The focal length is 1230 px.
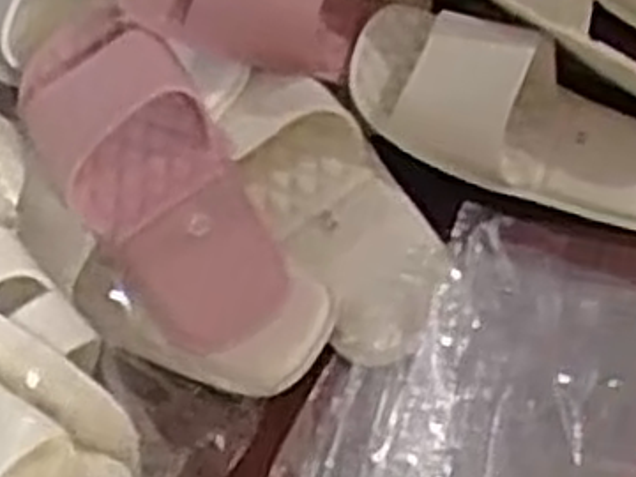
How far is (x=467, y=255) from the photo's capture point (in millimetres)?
717

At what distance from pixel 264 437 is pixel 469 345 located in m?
0.12

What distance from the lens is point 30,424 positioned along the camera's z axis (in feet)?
2.09

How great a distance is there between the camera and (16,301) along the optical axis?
2.188ft

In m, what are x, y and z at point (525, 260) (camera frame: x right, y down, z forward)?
(0.121, 0.013, 0.711)

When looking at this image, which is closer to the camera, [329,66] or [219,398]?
[219,398]

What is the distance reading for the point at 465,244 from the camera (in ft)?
2.37

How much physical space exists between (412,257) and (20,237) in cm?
21.9

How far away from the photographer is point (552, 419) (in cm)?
65.8

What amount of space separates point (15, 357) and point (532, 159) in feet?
1.04

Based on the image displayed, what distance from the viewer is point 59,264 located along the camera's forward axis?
0.72 metres

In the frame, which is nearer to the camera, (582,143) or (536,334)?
(536,334)

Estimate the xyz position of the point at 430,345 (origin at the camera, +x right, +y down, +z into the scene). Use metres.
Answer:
(0.063, 0.060, 0.688)

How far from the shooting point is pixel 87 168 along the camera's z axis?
0.73 m

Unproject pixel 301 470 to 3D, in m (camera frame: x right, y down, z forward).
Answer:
(-0.008, 0.122, 0.661)

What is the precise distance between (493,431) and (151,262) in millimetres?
211

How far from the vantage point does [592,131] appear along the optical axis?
76.1cm

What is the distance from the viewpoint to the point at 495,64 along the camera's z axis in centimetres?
74.0

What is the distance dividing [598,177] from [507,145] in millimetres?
60

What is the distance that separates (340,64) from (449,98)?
0.07m

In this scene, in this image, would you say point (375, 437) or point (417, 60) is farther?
point (417, 60)
